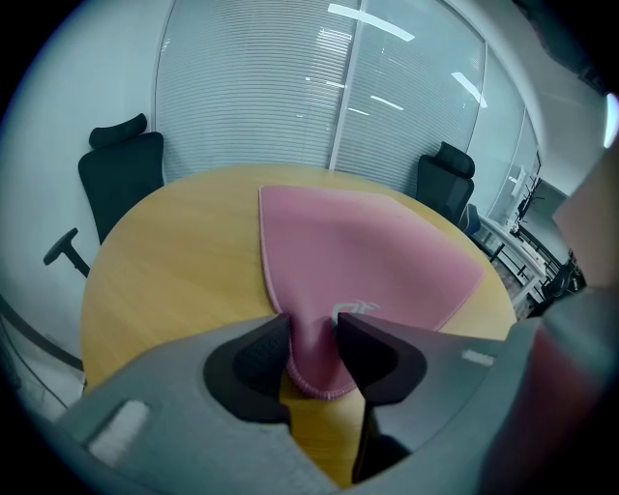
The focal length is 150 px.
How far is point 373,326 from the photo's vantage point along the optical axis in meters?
0.071

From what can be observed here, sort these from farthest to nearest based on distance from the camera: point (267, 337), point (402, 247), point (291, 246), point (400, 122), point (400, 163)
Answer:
point (400, 163) → point (400, 122) → point (402, 247) → point (291, 246) → point (267, 337)

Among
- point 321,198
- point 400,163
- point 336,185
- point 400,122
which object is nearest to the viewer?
point 321,198

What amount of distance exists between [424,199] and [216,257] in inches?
46.85

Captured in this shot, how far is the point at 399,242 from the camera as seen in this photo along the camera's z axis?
19.5 cm

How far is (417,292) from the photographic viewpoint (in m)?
0.132

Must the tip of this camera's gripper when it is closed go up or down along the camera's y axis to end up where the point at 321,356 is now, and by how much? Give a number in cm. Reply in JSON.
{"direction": "down", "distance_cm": 2.8}

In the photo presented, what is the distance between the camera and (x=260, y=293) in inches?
4.94

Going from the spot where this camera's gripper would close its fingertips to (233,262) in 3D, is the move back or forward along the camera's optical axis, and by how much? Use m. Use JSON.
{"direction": "forward", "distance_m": 0.038}

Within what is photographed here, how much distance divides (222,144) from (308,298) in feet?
3.047

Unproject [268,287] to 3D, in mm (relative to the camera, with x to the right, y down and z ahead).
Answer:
(-41, 40, 129)

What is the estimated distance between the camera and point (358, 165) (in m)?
0.821

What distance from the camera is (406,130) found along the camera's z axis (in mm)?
680

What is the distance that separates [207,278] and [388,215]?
1.046 ft

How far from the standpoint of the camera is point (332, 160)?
30.51 inches

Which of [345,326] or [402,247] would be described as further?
[402,247]

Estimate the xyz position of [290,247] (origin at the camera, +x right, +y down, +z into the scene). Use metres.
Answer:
(-0.023, 0.003, 0.153)

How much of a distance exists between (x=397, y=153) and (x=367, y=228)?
0.938m

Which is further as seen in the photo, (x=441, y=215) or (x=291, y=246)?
(x=441, y=215)

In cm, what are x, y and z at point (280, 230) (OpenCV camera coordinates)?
(-3.8, -1.7, 17.2)

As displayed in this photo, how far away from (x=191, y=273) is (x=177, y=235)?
8.7 cm

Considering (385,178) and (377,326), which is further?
(385,178)

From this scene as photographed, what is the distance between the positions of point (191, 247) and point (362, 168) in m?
0.960

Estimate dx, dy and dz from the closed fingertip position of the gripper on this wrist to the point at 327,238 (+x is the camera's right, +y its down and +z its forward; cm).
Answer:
(1.0, -6.1, 6.3)

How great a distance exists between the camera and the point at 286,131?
654 mm

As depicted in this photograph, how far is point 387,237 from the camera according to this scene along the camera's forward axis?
0.200 meters

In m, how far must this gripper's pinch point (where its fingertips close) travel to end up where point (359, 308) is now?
0.033
